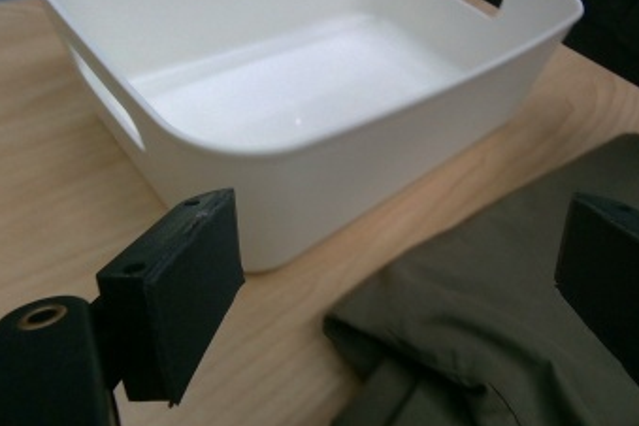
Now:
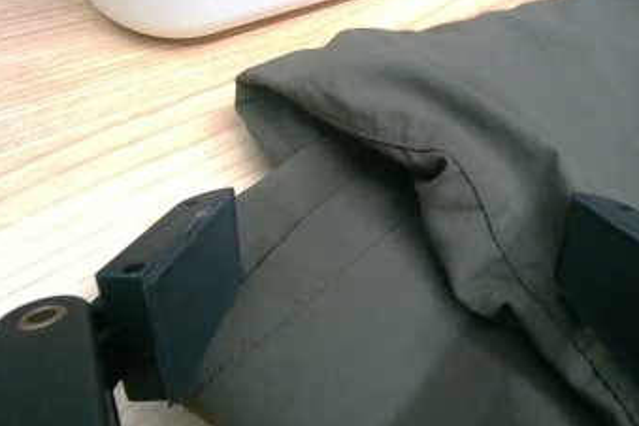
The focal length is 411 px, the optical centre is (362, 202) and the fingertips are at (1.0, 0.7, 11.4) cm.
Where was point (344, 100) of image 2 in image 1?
[411, 343]
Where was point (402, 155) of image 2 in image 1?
[455, 378]
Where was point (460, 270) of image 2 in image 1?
out of view
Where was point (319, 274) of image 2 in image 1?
out of view
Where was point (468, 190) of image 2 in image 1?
[501, 402]
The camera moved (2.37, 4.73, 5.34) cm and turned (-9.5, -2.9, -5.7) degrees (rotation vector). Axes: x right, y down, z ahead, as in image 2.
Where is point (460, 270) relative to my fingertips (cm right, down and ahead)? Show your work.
Same point in image 1: out of view, so can't triangulate
Depth: about 9.6 cm
Right of the camera = (x - centre x) * depth / focal length = (460 - 362) * 9.6 / 411 = 2.3 cm
Down from the camera = (y - centre y) * depth / focal length = (270 - 202) * 9.6 / 411 = 1.6 cm
Offset = (right, down, depth) - fingertips = (2.3, 1.6, 9.6) - (1.0, 0.7, 11.4) = (1.3, 0.9, -1.8) cm
Between the fingers? yes
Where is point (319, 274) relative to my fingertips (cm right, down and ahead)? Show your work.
Same point in image 1: out of view, so can't triangulate
Depth: about 9.7 cm
Right of the camera = (x - centre x) * depth / focal length = (319 - 362) * 9.7 / 411 = -1.0 cm
Down from the camera = (y - centre y) * depth / focal length = (274 - 202) * 9.7 / 411 = 1.7 cm
Offset = (right, down, depth) - fingertips = (-1.0, 1.7, 9.7) - (1.0, 0.7, 11.4) = (-2.0, 1.0, -1.7) cm
Between the fingers? yes
